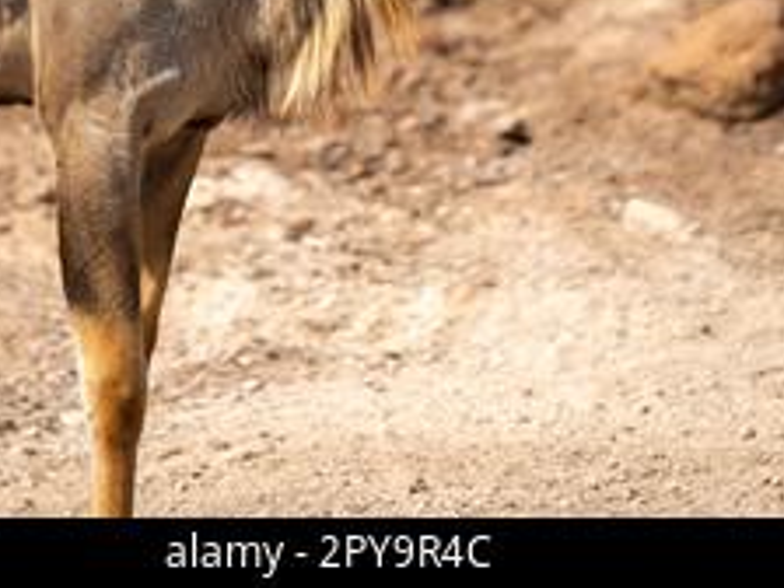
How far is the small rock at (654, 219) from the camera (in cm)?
1007.0
